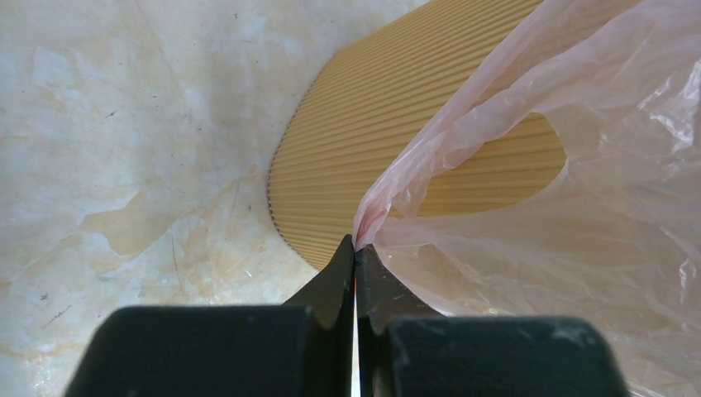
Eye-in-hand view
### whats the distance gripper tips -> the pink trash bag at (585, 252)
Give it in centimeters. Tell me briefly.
From the fingertips, the distance to the pink trash bag at (585, 252) comes to 8.4 centimeters.

